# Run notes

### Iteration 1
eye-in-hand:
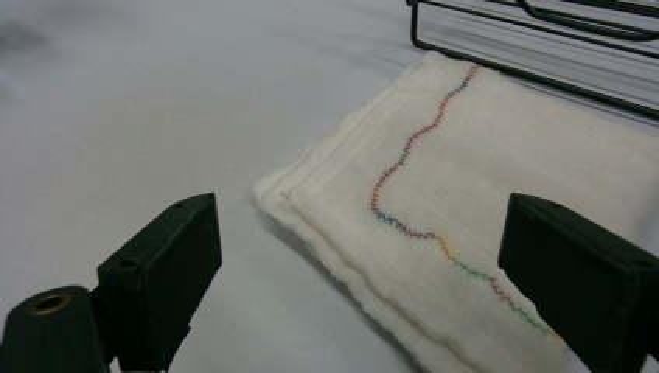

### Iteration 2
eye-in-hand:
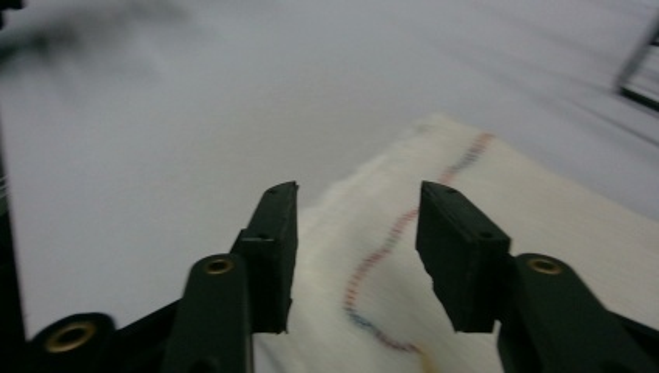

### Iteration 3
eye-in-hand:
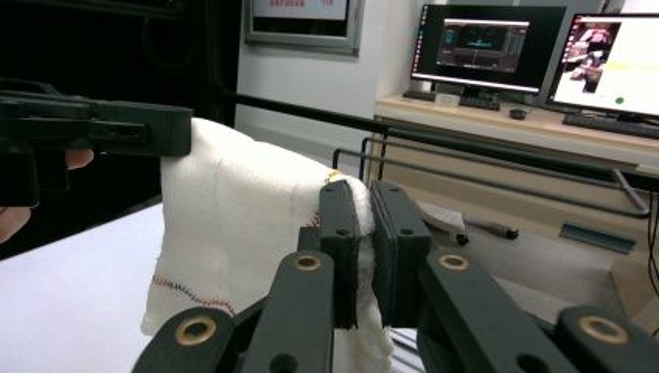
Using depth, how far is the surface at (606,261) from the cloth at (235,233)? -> 87.9 in.
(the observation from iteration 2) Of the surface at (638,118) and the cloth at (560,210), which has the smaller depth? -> The cloth at (560,210).
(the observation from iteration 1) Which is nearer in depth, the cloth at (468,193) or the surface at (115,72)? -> The cloth at (468,193).
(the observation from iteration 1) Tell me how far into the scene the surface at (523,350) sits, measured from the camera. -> 4.7 in.
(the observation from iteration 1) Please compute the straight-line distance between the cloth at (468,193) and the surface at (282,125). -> 4.6 in.
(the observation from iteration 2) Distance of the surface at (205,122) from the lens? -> 9.0 in.
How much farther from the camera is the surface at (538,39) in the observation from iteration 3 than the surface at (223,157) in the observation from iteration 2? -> 48.8 in.
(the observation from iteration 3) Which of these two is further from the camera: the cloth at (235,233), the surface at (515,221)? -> The surface at (515,221).
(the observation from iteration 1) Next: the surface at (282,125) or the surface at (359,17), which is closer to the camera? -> The surface at (282,125).
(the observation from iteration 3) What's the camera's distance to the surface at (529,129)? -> 47.6 in.
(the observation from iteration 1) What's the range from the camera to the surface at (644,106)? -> 7.2 in.
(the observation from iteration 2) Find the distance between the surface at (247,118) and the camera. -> 8.9 in.
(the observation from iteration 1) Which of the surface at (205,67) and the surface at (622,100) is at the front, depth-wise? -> The surface at (622,100).
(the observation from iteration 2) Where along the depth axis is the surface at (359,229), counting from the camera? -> 6.6 in.
